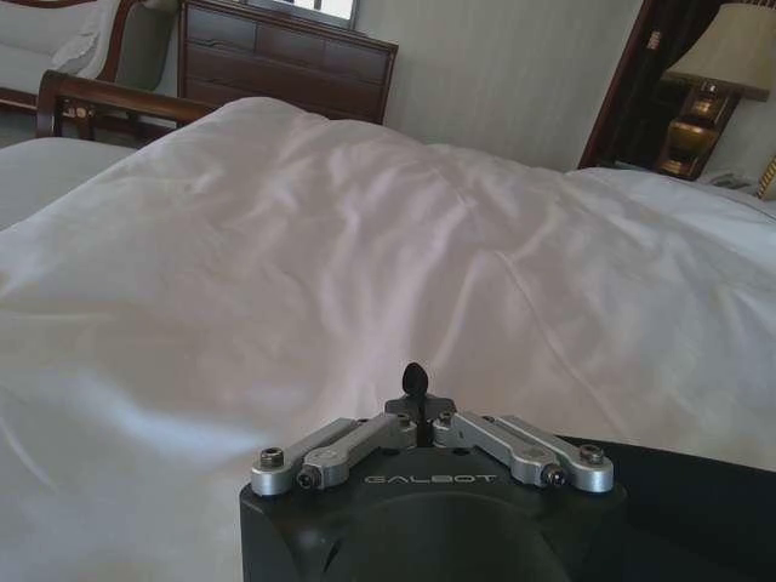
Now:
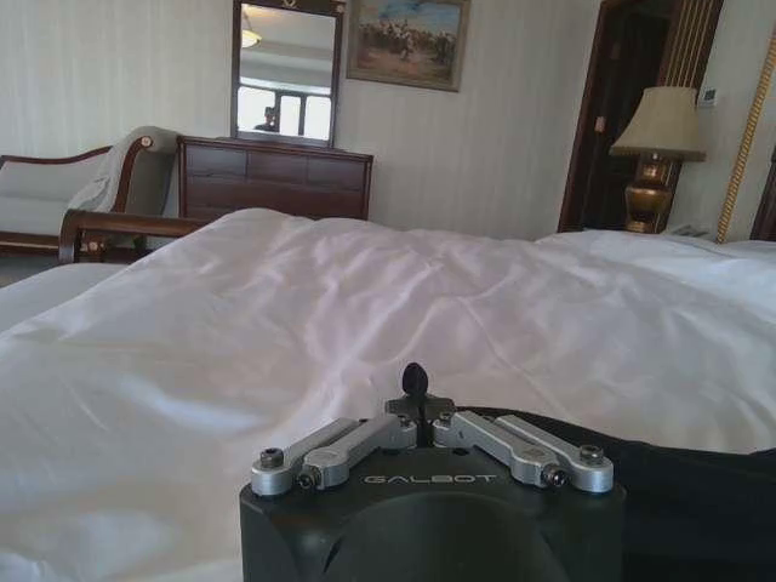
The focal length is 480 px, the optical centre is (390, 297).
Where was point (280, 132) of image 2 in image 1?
[295, 3]
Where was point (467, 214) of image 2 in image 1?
[489, 126]
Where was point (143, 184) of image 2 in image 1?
[137, 47]
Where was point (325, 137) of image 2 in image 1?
[346, 16]
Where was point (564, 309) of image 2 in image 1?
[616, 280]
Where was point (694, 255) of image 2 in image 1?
[750, 219]
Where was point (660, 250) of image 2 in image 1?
[711, 207]
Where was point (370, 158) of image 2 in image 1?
[394, 48]
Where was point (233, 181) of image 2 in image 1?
[239, 56]
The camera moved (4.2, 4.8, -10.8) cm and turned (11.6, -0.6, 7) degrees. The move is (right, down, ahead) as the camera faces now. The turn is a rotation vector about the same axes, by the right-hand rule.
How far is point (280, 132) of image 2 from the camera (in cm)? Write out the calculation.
Match in image 1: (295, 3)
Lens distortion: small
Without the rotation = (295, 3) rotated by (-11.6, 0.6, -7) degrees = (282, 135)
Shift in y = 135 − 132 = 3 px, too small to triangulate
Depth ≈ 328.5 cm
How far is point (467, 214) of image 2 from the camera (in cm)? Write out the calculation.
Match in image 1: (489, 126)
Lens distortion: small
Without the rotation = (489, 126) rotated by (-11.6, 0.6, -7) degrees = (474, 219)
Shift in x = 474 − 467 = 7 px, too small to triangulate
Depth ≈ 367.2 cm
